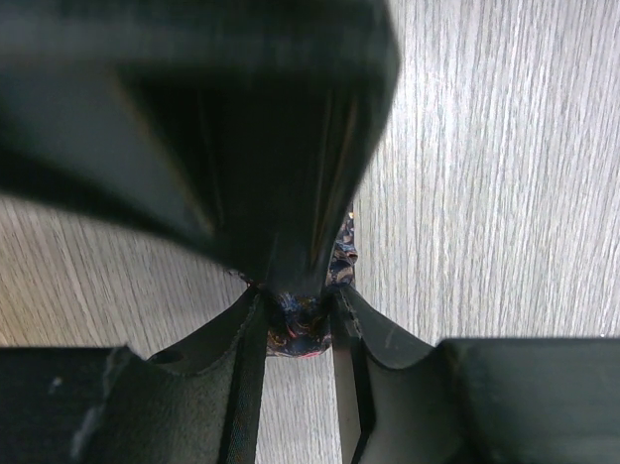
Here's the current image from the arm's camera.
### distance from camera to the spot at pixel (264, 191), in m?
0.069 m.

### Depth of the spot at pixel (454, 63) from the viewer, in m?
0.132 m.

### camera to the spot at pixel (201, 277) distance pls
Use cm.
15.1 cm.

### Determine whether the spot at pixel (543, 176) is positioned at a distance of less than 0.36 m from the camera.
Yes.

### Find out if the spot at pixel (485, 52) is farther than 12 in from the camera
No.

